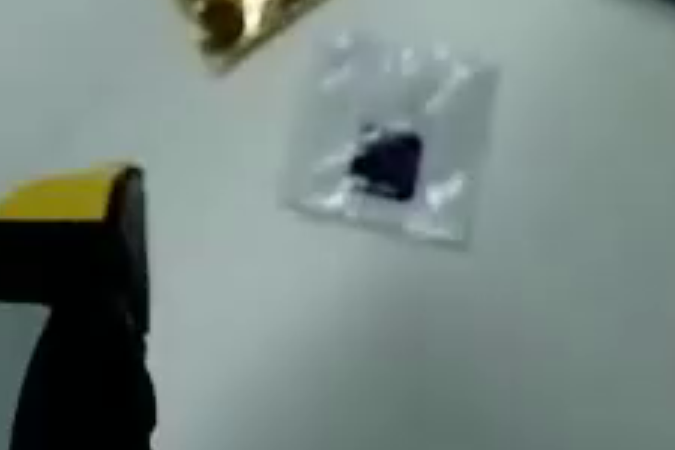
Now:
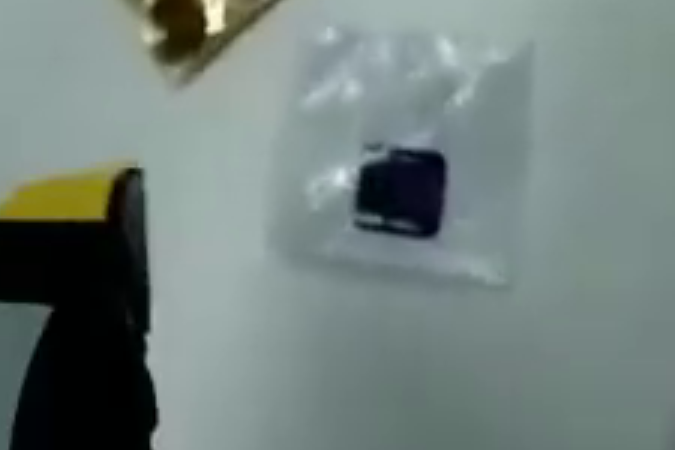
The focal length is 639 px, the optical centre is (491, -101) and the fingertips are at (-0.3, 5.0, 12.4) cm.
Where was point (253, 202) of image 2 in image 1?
[269, 168]
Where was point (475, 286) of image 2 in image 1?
[443, 244]
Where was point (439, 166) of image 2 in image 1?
[417, 145]
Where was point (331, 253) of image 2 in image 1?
[328, 208]
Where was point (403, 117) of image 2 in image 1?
[394, 110]
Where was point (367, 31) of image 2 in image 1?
[374, 40]
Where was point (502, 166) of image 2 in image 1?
[468, 149]
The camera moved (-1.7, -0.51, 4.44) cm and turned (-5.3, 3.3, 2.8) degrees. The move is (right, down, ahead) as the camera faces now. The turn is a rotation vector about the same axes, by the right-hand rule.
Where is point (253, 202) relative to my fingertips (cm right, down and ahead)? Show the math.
Match in image 1: (269, 168)
Lens distortion: large, but it has little effect on this depth
Without the rotation = (269, 168) rotated by (5.3, -3.3, -2.8) degrees = (247, 117)
Shift in y = 117 - 202 = -85 px
Pixels from centre = 117 - (-101) = 218 px
Depth = (focal length × move down - pixels from centre × move ahead) / shift = (639 × (-0.51) - 218 × 4.44) / (-85) = (-325.89 - 967.92) / (-85) = -1293.81 / (-85) = 15.2 cm
Right of the camera ≈ -6.5 cm
Down from the camera ≈ 8.3 cm
Offset = (right, down, depth) - fingertips = (-6.5, 8.3, 15.2) - (-0.3, 5.0, 12.4) = (-6.2, 3.3, 2.8) cm
Between the fingers? no
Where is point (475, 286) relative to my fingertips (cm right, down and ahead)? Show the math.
Match in image 1: (443, 244)
Lens distortion: too large to triangulate
Depth ≈ 13.2 cm
Right of the camera ≈ -0.4 cm
Down from the camera ≈ 9.2 cm
Offset = (right, down, depth) - fingertips = (-0.4, 9.2, 13.2) - (-0.3, 5.0, 12.4) = (-0.1, 4.2, 0.8) cm
Between the fingers? no
